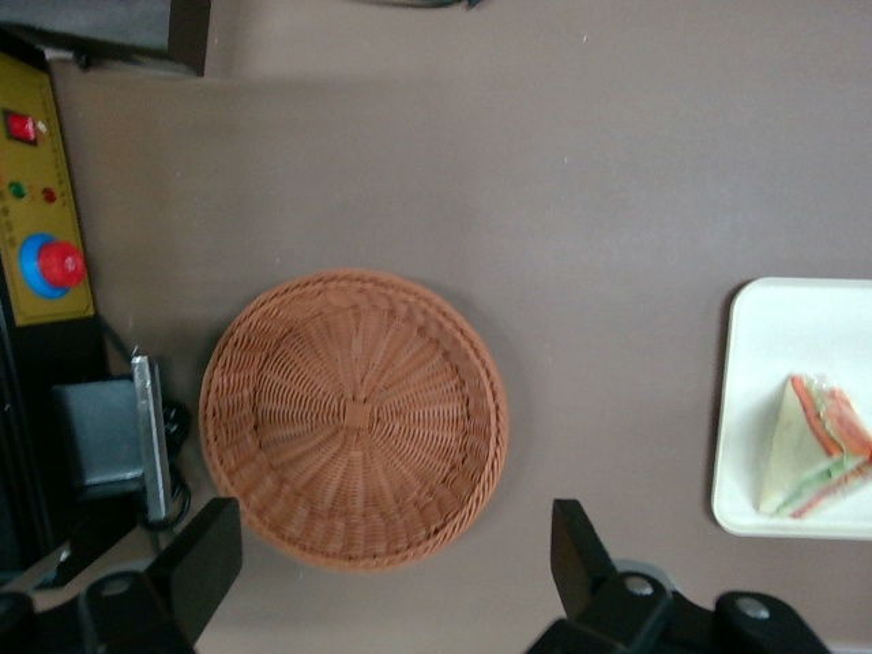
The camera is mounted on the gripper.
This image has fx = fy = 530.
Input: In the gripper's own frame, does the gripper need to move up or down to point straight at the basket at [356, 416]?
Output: down
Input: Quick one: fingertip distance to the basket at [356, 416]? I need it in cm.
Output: 37.8 centimeters
